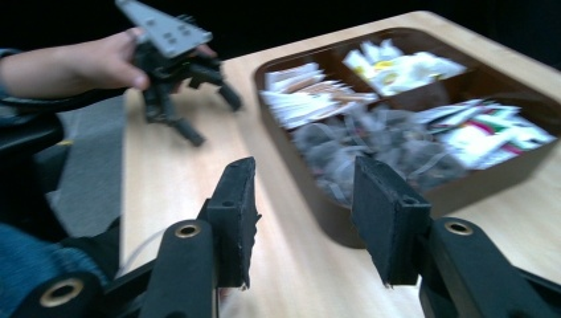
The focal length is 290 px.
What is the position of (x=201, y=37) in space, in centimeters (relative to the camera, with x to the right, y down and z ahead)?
(-8.9, -13.8, 32.6)

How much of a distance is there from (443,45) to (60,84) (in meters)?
0.491

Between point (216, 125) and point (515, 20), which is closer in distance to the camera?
point (216, 125)

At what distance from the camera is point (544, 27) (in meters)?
1.261

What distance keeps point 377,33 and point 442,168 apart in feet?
0.810

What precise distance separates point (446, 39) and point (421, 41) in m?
0.147

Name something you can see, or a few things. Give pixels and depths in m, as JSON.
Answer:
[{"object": "tray", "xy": [523, 164], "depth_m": 0.254}]

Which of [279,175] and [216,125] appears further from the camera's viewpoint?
[216,125]

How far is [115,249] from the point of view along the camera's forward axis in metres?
0.377

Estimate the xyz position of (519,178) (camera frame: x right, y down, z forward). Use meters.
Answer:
(0.230, 0.019, 0.274)

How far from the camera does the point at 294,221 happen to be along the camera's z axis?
11.11 inches

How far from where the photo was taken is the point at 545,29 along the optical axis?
126.4cm

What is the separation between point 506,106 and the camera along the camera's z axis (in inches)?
11.92

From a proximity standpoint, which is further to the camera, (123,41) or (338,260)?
(123,41)

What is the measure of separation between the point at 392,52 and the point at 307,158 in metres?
0.245

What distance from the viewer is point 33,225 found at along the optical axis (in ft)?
1.444

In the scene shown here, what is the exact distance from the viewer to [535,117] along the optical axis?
0.288 meters

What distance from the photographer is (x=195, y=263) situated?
0.198 ft
